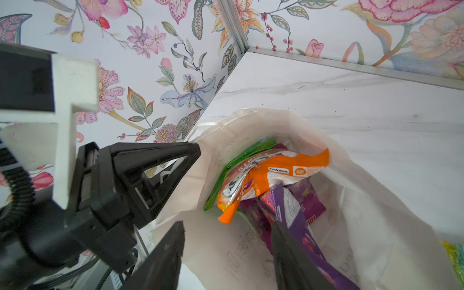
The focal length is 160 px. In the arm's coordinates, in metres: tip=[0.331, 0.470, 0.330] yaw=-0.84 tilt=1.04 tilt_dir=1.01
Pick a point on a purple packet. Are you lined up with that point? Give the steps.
Purple packet: at (289, 213)
Where the gripper would land, going straight down: (289, 236)
Error right in the image ≈ 0.024 m
Error up in the image ≈ 0.022 m
Image right, in the arm's axes = (cos(yaw), sin(yaw)) = (cos(-0.84), sin(-0.84)) = (0.667, -0.745)
Image up, in the arm's axes = (-sin(yaw), cos(yaw)) = (0.745, 0.667)
Move = error right × image right + error up × image up = 0.024 × (0.667, -0.745) + 0.022 × (0.745, 0.667) = (0.032, -0.003) m
Target = tip + move = (0.331, 0.470) + (0.032, -0.003) = (0.363, 0.467) m
Distance to move = √(0.032² + (-0.003)²) = 0.032 m
Lined up (within 0.02 m)? 0.032 ≥ 0.02, so no
